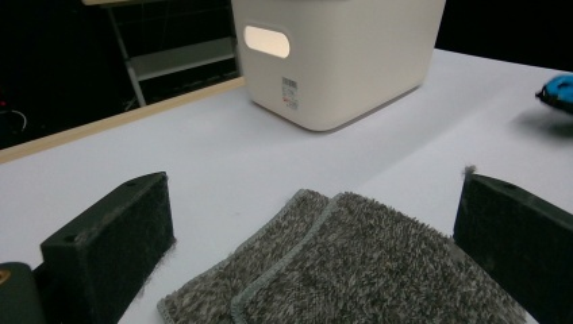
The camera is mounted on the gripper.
Between the cloth seen at (350, 269) and the point at (327, 41), the lens is nearest to the cloth seen at (350, 269).
Between the point at (164, 61) and the point at (364, 108), the lens is nearest to the point at (364, 108).
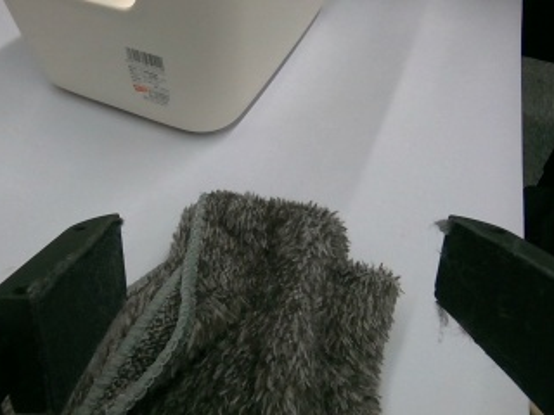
Between the grey fluffy cloth seen at (262, 303) and the point at (56, 154), the lens is nearest to the grey fluffy cloth seen at (262, 303).
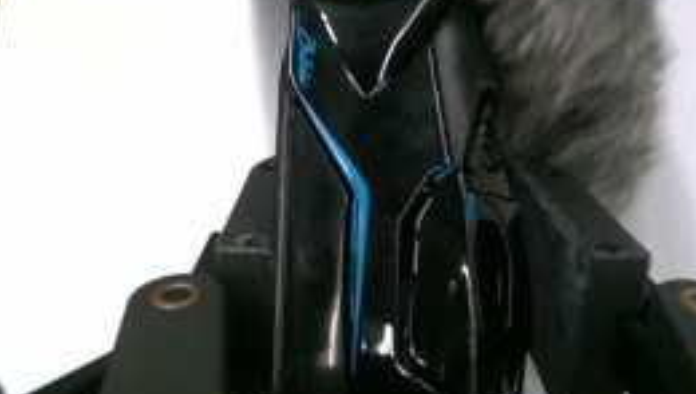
Between the point at (673, 234) and the point at (649, 336), the lens is nearest to the point at (649, 336).
